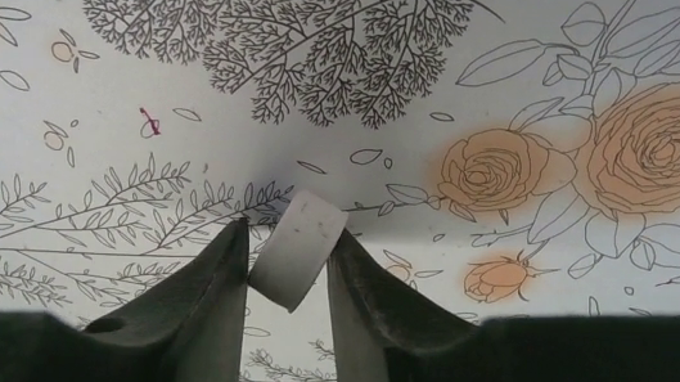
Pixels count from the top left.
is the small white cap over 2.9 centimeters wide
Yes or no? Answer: no
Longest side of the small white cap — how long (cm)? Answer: 3.0 centimeters
